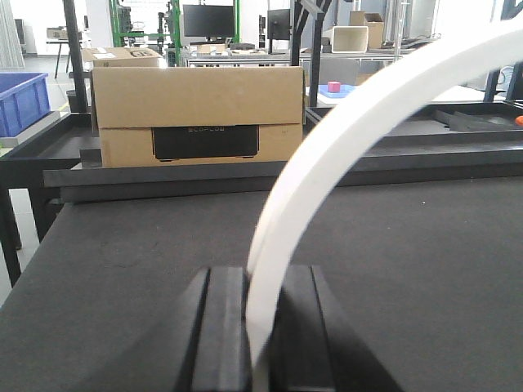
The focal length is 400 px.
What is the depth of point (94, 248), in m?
0.729
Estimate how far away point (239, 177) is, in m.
0.928
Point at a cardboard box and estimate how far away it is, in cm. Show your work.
Pixel: (169, 116)
Opposite edges: (97, 117), (303, 116)
Size in pixels = √((303 - 97)² + (117 - 116)²) = 206 px
Physical size ≈ 44.8 cm
Distance from the camera = focal length × physical size / size in pixels = 400 × 44.8 / 206 = 87.0 cm
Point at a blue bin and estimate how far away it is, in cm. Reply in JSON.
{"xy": [24, 98], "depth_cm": 146.1}
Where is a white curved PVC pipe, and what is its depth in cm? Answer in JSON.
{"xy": [400, 89], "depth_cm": 8.2}
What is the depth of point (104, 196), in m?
0.897
